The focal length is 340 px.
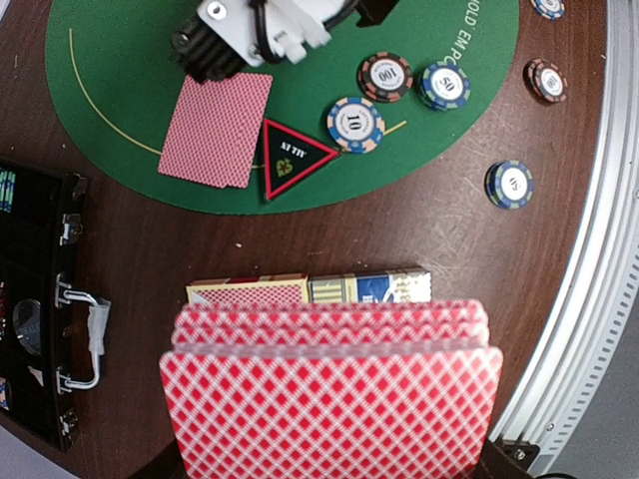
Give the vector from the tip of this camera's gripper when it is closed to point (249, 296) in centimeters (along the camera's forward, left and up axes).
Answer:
(14.5, 5.9, 1.9)

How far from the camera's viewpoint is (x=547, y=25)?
0.24m

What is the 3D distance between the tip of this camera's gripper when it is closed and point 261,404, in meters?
0.05

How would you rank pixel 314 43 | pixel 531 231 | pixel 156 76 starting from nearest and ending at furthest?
1. pixel 314 43
2. pixel 156 76
3. pixel 531 231

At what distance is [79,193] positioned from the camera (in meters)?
0.23

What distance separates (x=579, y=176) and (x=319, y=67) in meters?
0.26

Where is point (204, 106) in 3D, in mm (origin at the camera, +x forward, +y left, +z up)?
(233, 96, 111)

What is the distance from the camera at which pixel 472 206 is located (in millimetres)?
256

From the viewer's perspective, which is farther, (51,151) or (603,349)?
(603,349)

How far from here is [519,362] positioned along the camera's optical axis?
0.908 ft

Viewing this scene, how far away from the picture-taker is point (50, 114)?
9.09 inches

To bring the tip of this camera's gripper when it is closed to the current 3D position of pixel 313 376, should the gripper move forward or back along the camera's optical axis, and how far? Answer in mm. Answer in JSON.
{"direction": "back", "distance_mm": 40}

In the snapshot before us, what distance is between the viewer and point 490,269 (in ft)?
0.86

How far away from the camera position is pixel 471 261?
262mm

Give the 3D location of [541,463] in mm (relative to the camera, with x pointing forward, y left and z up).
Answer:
(294, -260, -260)

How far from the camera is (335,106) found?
231mm

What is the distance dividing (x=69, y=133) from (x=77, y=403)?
10.97 inches

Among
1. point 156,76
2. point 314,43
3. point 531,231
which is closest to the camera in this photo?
point 314,43

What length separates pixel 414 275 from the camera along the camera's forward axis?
0.24 meters

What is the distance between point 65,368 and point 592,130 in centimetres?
57.4

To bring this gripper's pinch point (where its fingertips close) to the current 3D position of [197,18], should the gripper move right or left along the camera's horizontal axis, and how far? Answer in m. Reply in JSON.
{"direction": "left", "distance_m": 0.054}

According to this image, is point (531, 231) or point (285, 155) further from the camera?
point (531, 231)

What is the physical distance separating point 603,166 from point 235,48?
13.61 inches

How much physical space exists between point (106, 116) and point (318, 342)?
0.29 m

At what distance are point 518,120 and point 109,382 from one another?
1.494 feet

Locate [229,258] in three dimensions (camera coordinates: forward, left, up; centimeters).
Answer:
(25.5, 7.7, -0.7)
